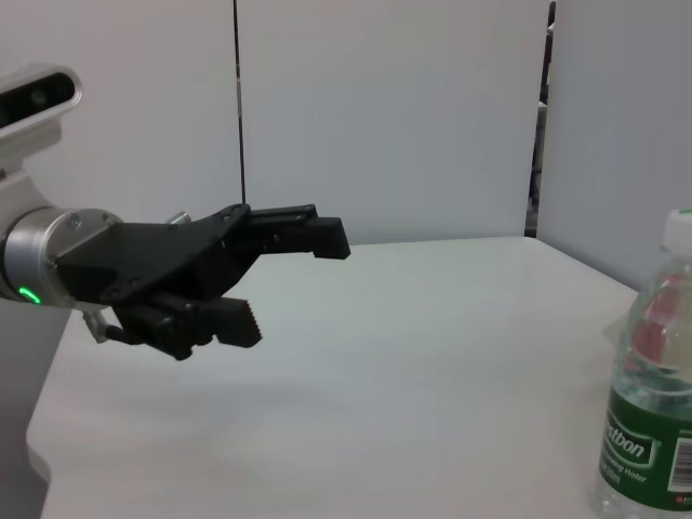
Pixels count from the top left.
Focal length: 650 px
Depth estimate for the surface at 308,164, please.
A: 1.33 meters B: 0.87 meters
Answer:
B
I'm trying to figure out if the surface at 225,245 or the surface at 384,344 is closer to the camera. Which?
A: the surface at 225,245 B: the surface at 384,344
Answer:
A
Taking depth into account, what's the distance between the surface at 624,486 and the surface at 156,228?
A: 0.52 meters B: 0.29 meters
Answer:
B
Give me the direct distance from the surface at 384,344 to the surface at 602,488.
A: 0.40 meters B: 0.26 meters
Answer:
B
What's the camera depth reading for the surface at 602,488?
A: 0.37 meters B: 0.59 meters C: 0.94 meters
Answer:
A
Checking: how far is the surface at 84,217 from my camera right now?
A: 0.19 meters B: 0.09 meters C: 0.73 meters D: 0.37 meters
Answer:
D
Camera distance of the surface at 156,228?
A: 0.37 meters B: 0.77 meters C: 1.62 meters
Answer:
A
